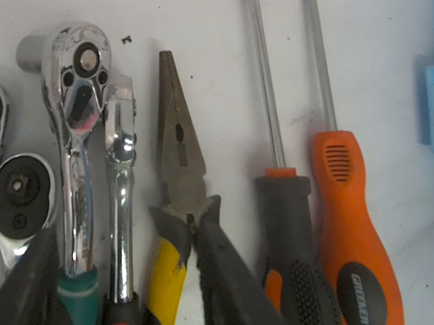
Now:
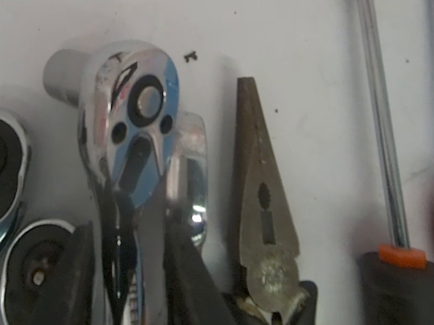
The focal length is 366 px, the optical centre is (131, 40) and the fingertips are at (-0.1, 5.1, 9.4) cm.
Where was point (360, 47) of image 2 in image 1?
[250, 29]
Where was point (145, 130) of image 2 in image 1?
[87, 80]
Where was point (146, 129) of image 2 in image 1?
[87, 79]
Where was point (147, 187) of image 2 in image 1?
[90, 119]
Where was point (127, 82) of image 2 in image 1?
[72, 46]
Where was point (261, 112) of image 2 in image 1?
[176, 75]
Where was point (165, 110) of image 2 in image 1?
[101, 67]
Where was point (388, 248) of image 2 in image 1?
[270, 168]
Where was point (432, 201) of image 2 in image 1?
[308, 138]
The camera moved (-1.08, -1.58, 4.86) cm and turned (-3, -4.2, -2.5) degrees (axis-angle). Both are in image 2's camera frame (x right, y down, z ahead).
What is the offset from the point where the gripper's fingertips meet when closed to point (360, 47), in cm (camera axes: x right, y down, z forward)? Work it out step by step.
In image 1: (250, 29)
Lens distortion: small
Corrected for the turn = (250, 29) rotated by (3, 4.2, 2.5) degrees = (282, 15)
Disparity in x = 282 - 360 = -78 px
Pixels from centre = 282 - 131 = 151 px
Depth = (focal length * move right - pixels from centre * move ahead) / disparity = (366 * (-1.08) - 151 * 4.86) / (-78) = (-395.28 - 733.86) / (-78) = -1129.14 / (-78) = 14.5 cm
Right of the camera = (x - centre x) * depth / focal length = (360 - 131) * 14.5 / 366 = 9.1 cm
Down from the camera = (y - centre y) * depth / focal length = (47 - 40) * 14.5 / 366 = 0.3 cm
Offset = (right, down, depth) - fingertips = (9.1, 0.3, 14.5) - (-0.1, 5.1, 9.4) = (9.2, -4.8, 5.1) cm
Between the fingers? no
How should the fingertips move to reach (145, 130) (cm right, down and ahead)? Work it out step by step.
In image 1: (87, 80)
Lens distortion: small
Corrected for the turn = (87, 80) rotated by (3, 4.2, 2.5) degrees = (113, 59)
Disparity in y = 59 - 130 = -71 px
Pixels from centre = 59 - 40 = 19 px
Depth = (focal length * move down - pixels from centre * move ahead) / disparity = (366 * (-1.58) - 19 * 4.86) / (-71) = (-578.28 - 92.34) / (-71) = -670.62 / (-71) = 9.4 cm
Right of the camera = (x - centre x) * depth / focal length = (145 - 131) * 9.4 / 366 = 0.4 cm
Down from the camera = (y - centre y) * depth / focal length = (130 - 40) * 9.4 / 366 = 2.3 cm
Offset = (right, down, depth) - fingertips = (0.4, 2.3, 9.4) - (-0.1, 5.1, 9.4) = (0.5, -2.8, 0.0) cm
Between the fingers? no
